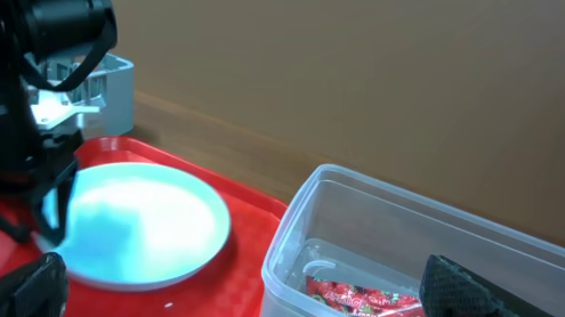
Q: In the gripper frame, how far must I translate up or down so I'm aligned with the shiny red snack wrapper at (388, 310)? Roughly is fine. Reply in plain English.
A: A correction of 20cm down.
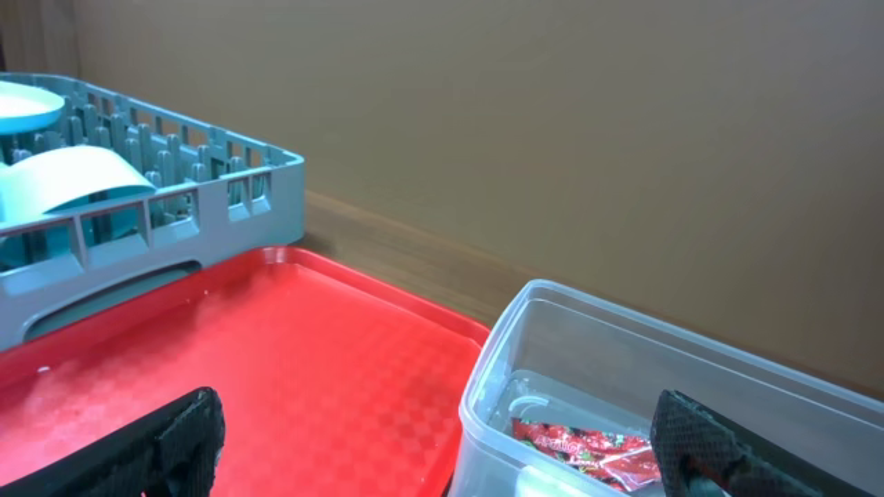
Q: In the gripper frame, how far must I translate up or down so I'm aligned with the shiny red snack wrapper at (612, 456)? Roughly is fine. Reply in plain English.
A: A correction of 20cm down.
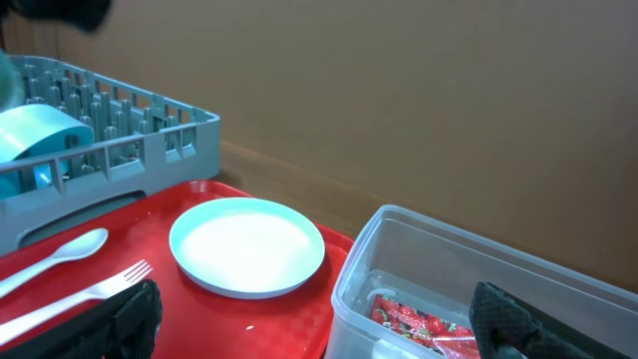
Q: In the gripper frame, how far must I translate up or down so I'm aligned with the shiny red snack wrapper at (442, 335)? Roughly is fine. Reply in plain English.
A: A correction of 20cm down.
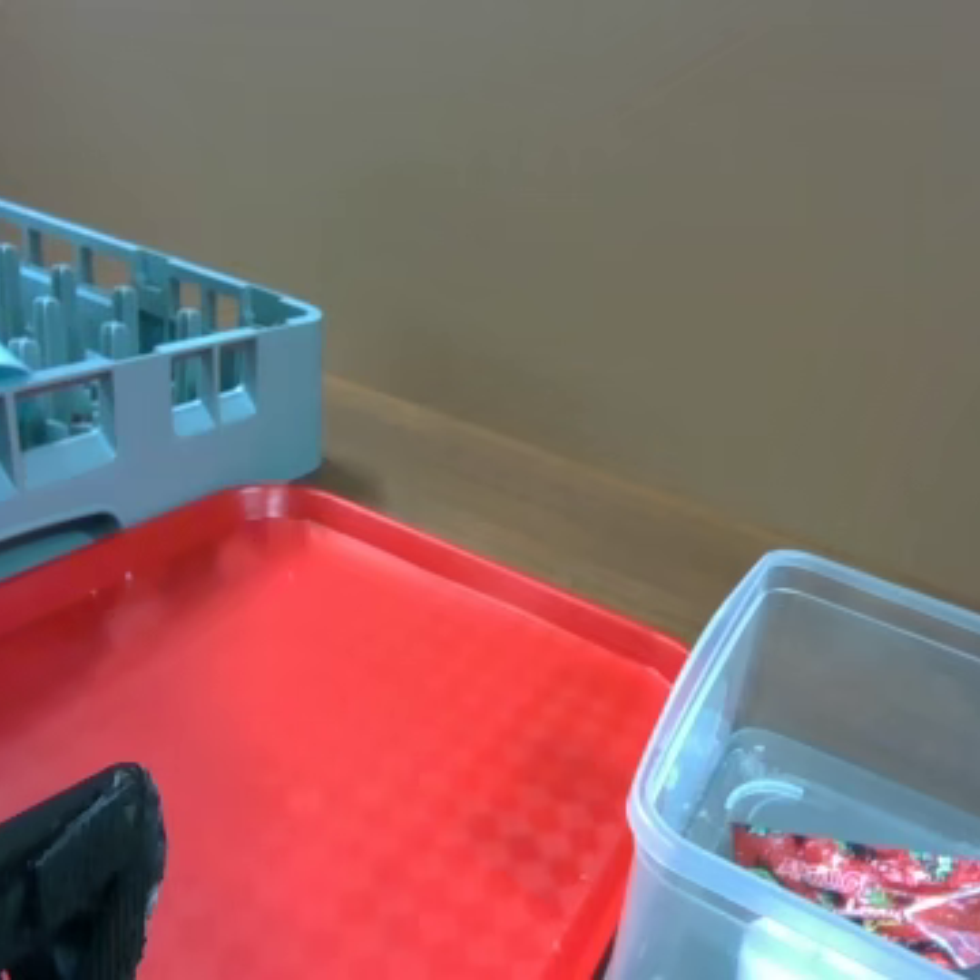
Q: In the gripper frame, how far must I translate up or down so I'm aligned with the shiny red snack wrapper at (929, 899)? Roughly is fine. Reply in plain English.
A: A correction of 20cm down.
